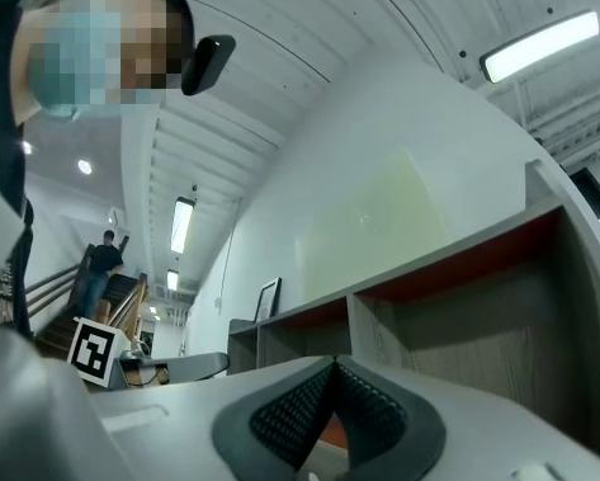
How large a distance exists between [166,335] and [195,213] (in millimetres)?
4474

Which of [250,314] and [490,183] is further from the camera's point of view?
[250,314]

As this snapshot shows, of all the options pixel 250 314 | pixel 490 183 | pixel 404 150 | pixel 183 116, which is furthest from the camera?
pixel 183 116

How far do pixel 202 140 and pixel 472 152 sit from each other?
2.09 meters

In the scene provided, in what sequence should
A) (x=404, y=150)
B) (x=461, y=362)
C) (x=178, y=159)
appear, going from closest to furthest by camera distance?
(x=461, y=362), (x=404, y=150), (x=178, y=159)

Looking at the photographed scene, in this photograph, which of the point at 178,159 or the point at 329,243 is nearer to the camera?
the point at 329,243

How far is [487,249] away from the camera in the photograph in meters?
0.13

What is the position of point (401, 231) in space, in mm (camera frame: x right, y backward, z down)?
(204, -354, -22)

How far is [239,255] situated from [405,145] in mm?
1351

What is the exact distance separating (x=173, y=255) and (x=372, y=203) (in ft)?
13.49

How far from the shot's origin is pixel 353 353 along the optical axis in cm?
19.9

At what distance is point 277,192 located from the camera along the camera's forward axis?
117.7 centimetres

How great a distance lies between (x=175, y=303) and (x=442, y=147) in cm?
676.3

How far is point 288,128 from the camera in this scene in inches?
59.79

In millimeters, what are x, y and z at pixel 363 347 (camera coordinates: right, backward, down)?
(75, -203, 131)

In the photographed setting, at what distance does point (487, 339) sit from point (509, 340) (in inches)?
1.17

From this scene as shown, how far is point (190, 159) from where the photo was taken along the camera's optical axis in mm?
1896

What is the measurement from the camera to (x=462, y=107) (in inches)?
11.90

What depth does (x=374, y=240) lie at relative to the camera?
408 mm

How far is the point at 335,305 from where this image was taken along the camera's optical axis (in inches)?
11.37

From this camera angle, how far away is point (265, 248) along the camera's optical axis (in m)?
1.01

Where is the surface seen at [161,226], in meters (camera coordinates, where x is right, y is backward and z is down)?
(-2.190, -2.821, -0.257)

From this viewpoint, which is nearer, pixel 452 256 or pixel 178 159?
pixel 452 256
